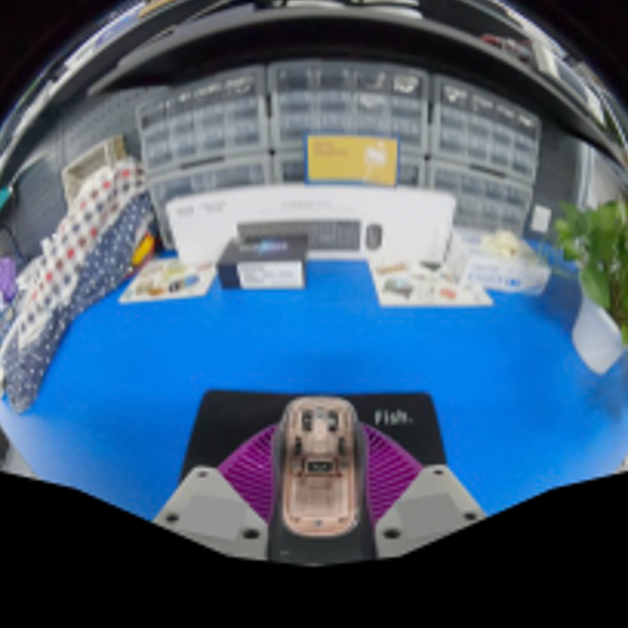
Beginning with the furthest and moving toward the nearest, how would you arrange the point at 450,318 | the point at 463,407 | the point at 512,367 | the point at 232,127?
the point at 232,127
the point at 450,318
the point at 512,367
the point at 463,407

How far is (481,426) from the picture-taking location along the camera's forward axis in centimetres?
23.7

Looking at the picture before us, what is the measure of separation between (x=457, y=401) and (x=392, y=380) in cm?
8.3

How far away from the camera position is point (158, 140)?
395 mm

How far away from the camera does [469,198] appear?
460 mm

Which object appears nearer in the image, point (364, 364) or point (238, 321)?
point (364, 364)

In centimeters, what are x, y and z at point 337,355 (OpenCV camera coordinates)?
(2.8, 5.1, 32.9)

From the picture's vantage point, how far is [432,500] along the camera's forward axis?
2.79 inches

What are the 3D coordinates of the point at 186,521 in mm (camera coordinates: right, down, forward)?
(-42, 67, 59)

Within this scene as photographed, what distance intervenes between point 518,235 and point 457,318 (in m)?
0.374

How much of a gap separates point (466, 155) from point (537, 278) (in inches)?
11.09

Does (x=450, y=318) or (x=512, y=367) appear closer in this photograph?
(x=512, y=367)

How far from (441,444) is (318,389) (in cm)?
14.9

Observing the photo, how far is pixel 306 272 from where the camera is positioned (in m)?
0.443

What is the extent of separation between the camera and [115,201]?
45.7 centimetres

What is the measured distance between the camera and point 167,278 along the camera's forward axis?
1.611ft

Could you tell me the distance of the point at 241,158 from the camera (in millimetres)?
437

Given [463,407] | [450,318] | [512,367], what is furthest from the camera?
[450,318]

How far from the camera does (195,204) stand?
43.9 centimetres

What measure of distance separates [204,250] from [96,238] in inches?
10.57

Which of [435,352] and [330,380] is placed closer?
[330,380]

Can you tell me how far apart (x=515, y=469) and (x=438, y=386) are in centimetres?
14.7

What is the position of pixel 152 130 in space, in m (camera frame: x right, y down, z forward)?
(-0.335, -0.385, 0.377)
